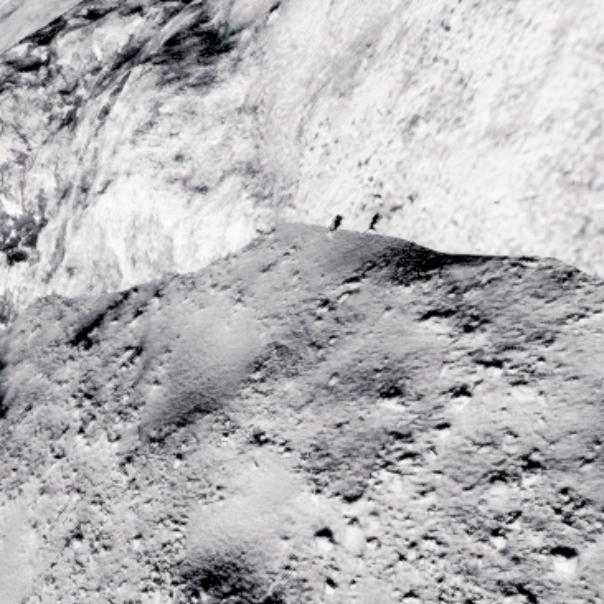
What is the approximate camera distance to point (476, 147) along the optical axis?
2.75 m

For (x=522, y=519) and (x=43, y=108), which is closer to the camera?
(x=522, y=519)

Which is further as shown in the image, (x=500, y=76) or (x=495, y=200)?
(x=500, y=76)

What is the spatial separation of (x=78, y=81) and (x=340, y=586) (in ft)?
25.1

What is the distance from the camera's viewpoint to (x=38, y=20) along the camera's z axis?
63.3m

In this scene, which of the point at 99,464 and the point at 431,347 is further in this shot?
the point at 99,464

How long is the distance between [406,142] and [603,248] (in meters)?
1.27

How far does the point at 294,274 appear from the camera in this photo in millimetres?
3334

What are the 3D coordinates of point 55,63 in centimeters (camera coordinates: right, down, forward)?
(-352, -329, 798)

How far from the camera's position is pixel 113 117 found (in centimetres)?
575

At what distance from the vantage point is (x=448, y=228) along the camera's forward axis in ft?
8.99

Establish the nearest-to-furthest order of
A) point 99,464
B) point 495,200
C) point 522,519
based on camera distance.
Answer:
1. point 522,519
2. point 495,200
3. point 99,464

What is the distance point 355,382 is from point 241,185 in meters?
2.16

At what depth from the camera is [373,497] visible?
7.11 feet

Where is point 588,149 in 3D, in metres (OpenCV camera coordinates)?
(1.16, -0.59, 2.35)

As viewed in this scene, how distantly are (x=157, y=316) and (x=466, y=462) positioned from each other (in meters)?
2.84

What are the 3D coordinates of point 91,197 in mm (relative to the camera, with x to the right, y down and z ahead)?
(-2225, -1056, 5712)

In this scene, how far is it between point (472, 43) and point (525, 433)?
2.00 meters

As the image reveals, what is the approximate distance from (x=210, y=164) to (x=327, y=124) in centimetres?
120

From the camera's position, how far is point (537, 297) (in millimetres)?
2274

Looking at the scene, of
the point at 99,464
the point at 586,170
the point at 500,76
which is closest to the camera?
the point at 586,170

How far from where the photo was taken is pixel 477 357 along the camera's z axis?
2.27 m

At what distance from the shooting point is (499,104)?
107 inches
